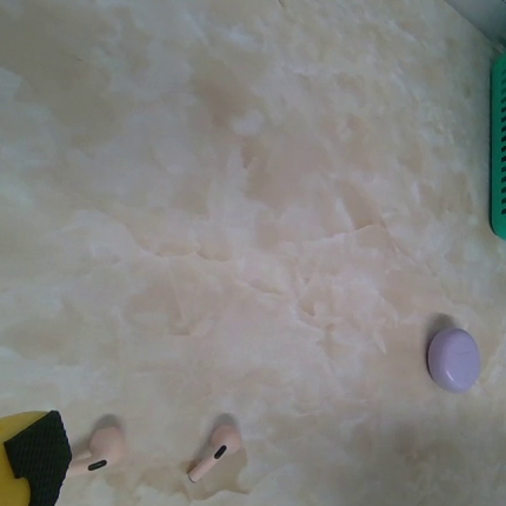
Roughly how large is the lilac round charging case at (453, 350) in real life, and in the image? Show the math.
True size: about 5.1 cm
Edge pixels: (453, 324), (453, 391)
Apparent size = 391 - 324 = 67 px
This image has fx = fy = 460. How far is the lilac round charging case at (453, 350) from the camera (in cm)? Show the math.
Distance = focal length * true size / apparent size = 460 * 5.1 / 67 = 35.0 cm
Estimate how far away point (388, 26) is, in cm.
38.8
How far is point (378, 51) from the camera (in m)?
0.375
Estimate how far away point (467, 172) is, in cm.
42.7
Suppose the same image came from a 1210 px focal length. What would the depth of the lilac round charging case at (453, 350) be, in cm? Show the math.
Distance = focal length * true size / apparent size = 1210 * 5.1 / 67 = 92.1 cm
